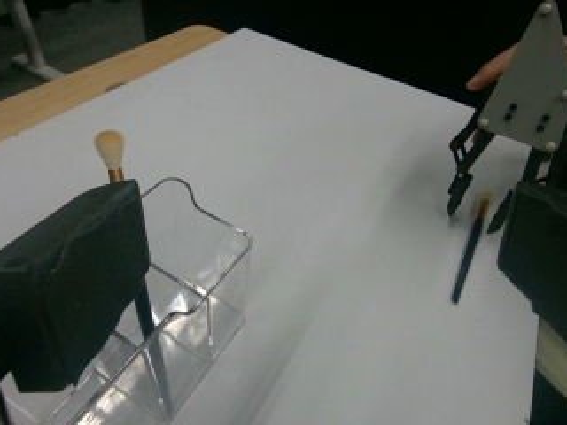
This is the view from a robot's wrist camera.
[INFO] lens-to-point at (450, 75) distance: 77.8 cm.
[INFO] distance camera to the point at (410, 211): 37.3 cm.
[INFO] depth at the point at (266, 282): 30.0 cm.
